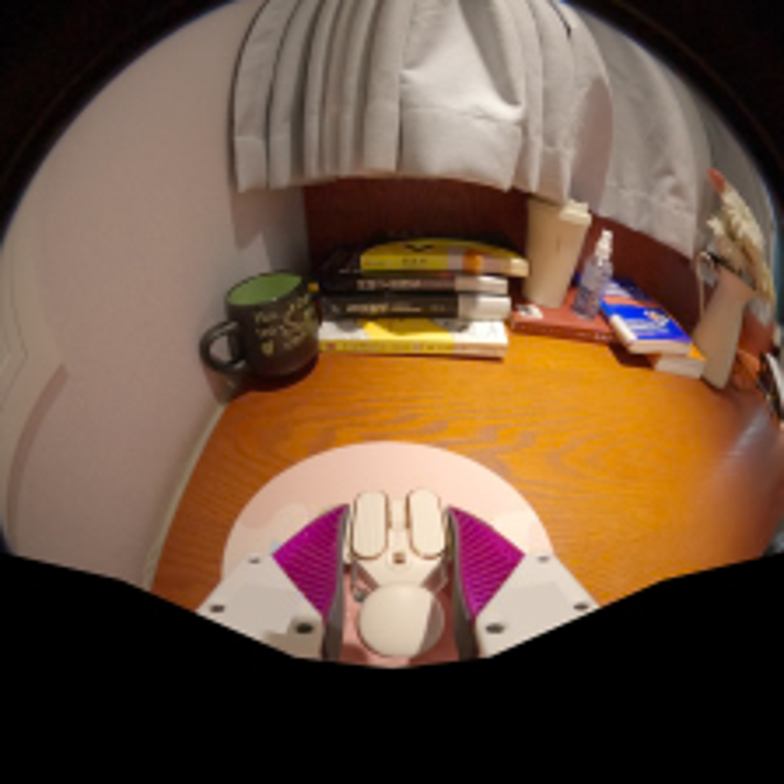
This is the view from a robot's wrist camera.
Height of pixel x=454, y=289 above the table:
6 cm
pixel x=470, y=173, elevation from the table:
20 cm
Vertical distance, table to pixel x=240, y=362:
4 cm
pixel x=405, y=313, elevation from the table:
4 cm
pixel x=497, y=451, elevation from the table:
0 cm
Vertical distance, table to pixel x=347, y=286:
6 cm
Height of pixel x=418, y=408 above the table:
0 cm
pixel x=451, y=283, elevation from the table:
7 cm
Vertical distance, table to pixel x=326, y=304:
4 cm
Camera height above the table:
21 cm
